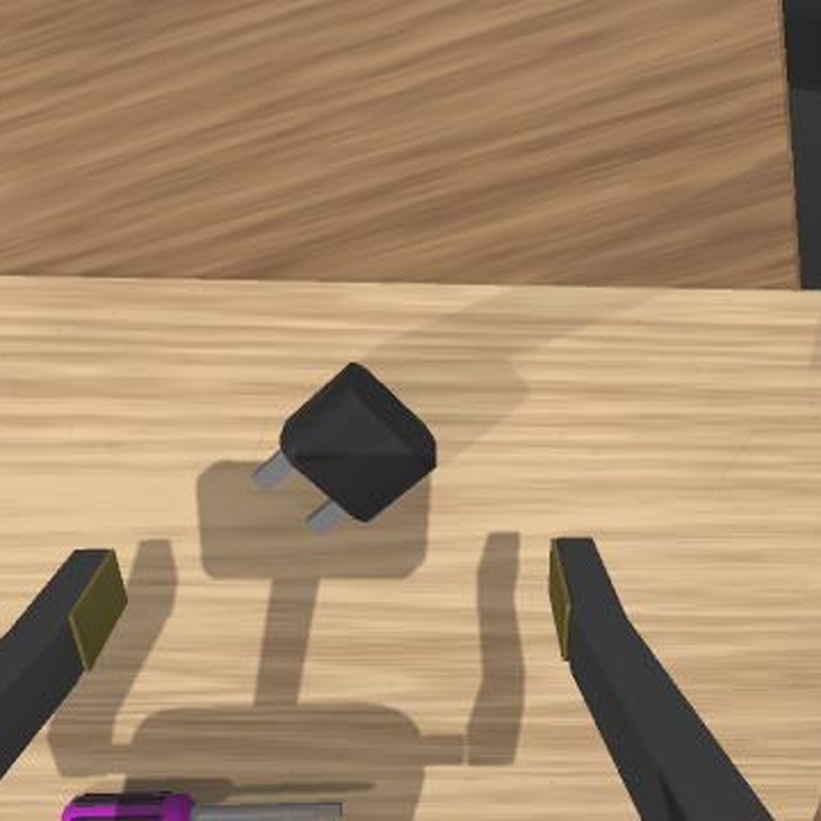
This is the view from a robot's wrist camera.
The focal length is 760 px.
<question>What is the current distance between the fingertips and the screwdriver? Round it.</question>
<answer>roughly 7 inches</answer>
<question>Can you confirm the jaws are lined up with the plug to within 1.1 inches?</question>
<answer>yep</answer>
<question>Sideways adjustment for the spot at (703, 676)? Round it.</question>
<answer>5 inches to the right</answer>
